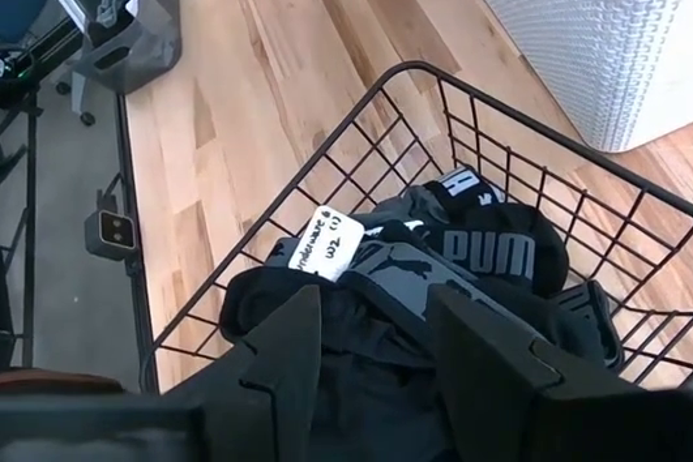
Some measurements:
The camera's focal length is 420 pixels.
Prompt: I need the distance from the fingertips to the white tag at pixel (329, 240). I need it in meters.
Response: 0.167m

